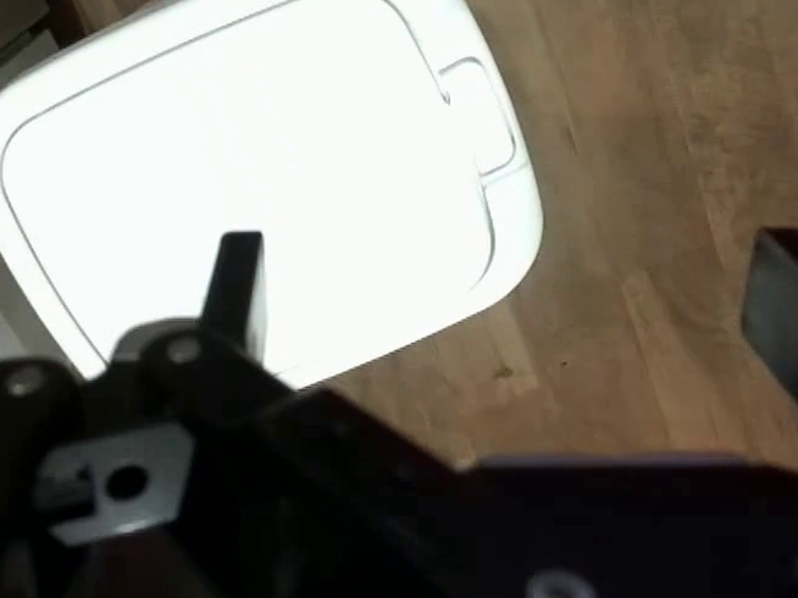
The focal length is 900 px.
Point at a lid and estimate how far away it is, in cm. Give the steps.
Position in the image: (271, 129)
Endpoints: (52, 288), (455, 128)
Span in the image = √((455 - 52)² + (288 - 128)²) = 434 px
Physical span ≈ 31.4 cm
Distance from the camera = focal length · physical span / span in the image = 900 · 31.4 / 434 = 65.1 cm
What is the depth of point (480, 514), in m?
0.077
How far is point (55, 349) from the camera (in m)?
0.745
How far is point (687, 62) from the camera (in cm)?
126.9
